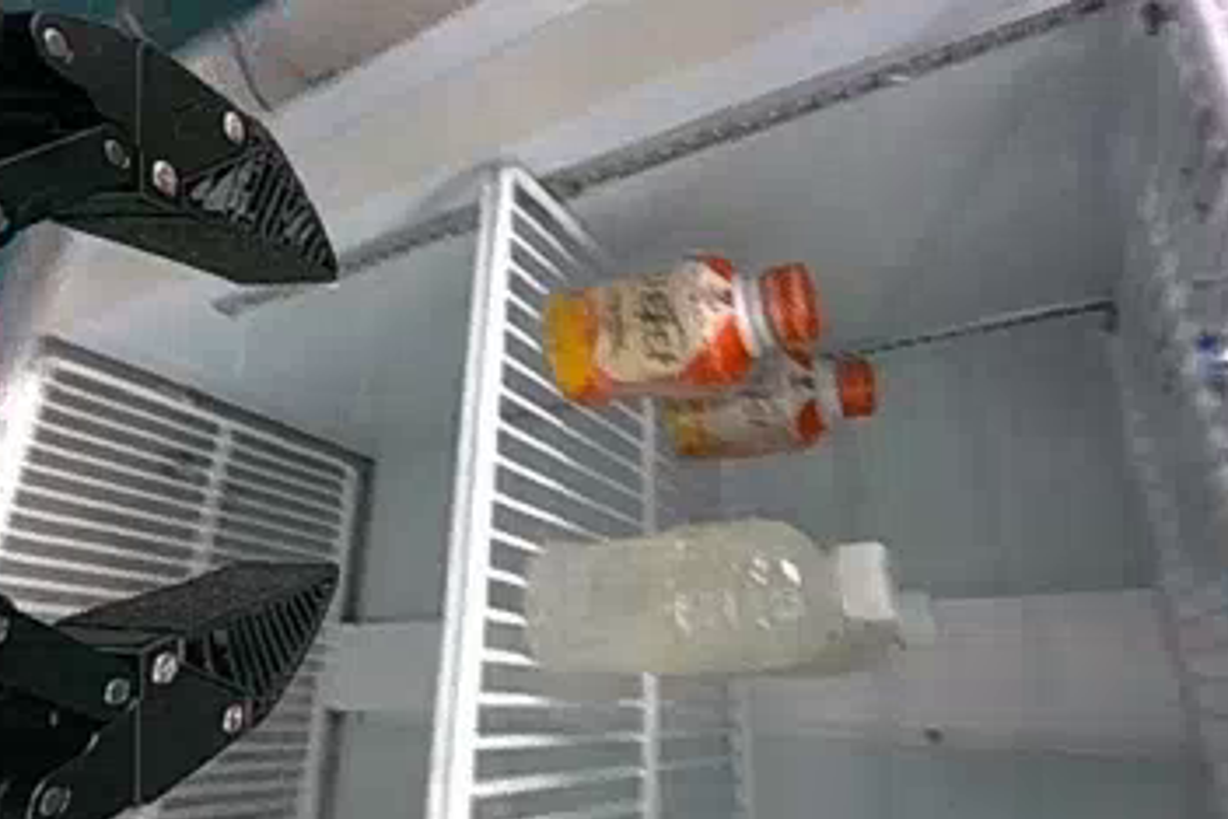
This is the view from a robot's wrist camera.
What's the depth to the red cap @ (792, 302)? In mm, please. 347 millimeters.
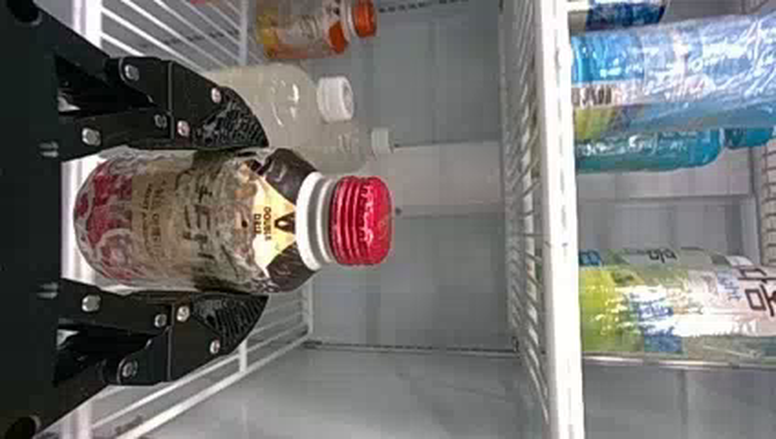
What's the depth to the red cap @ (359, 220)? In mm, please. 161 millimeters.
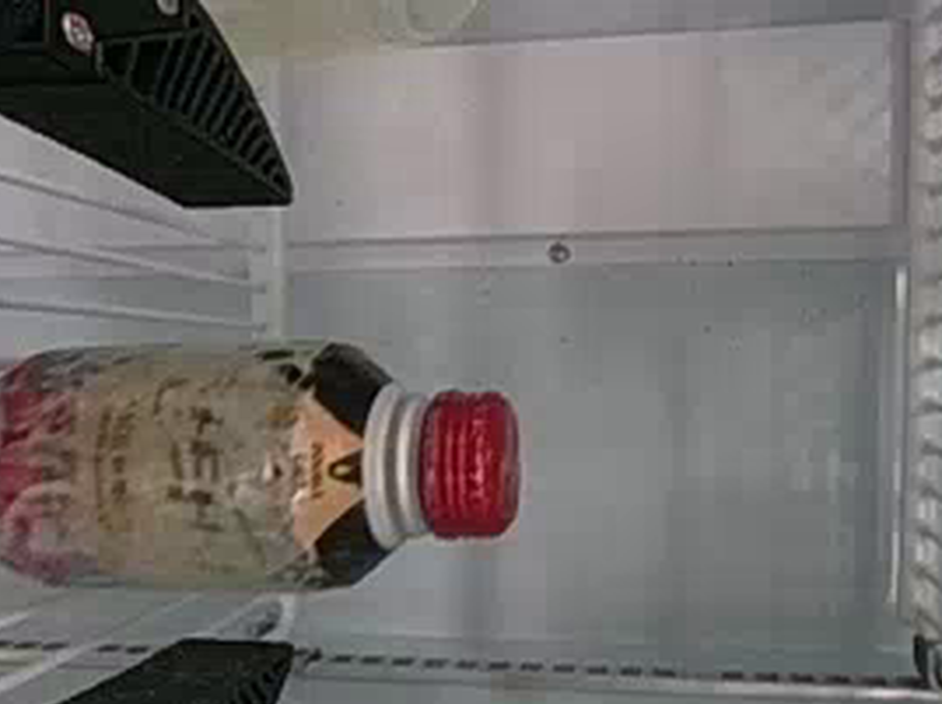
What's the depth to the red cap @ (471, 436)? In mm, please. 180 millimeters.
